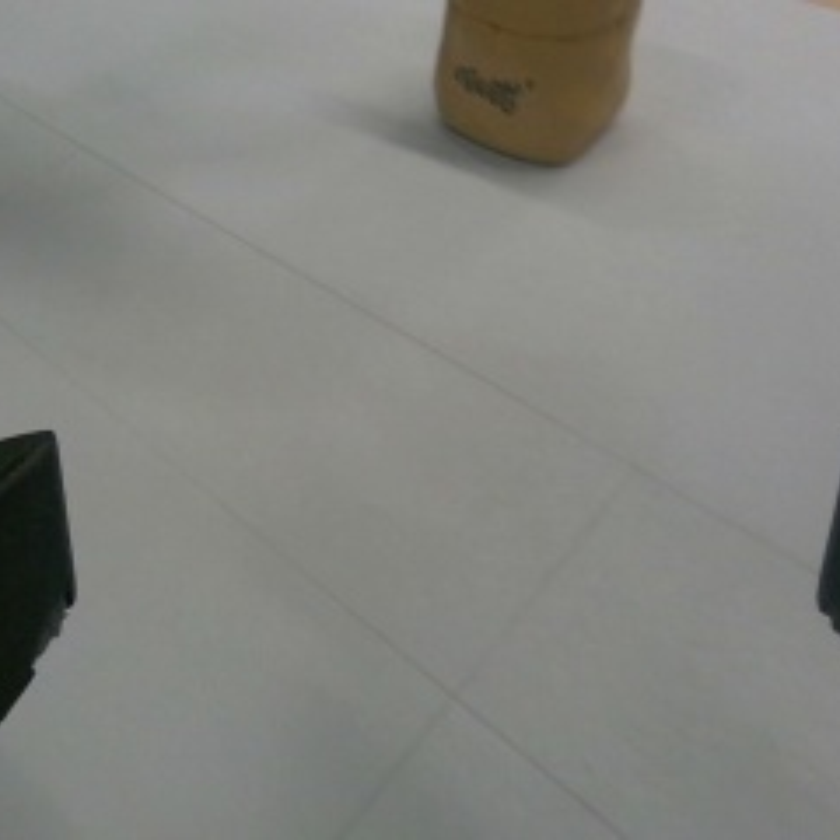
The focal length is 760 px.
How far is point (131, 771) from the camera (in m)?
0.202
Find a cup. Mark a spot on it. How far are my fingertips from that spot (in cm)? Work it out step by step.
Where the fingertips would meet: at (433, 463), depth: about 11.2 cm
Cup: at (537, 64), depth: about 29.3 cm
Forward = object depth - fingertip depth = 29.3 - 11.2 = 18.1 cm
Right of the fingertips: about 5.5 cm
Down from the fingertips: about -14.4 cm
Total distance = sqrt(forward^2 + right^2 + down^2) = sqrt(18.1^2 + 5.5^2 + (-14.4)^2) = 23.8 cm
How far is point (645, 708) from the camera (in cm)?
19.9
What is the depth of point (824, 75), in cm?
35.3
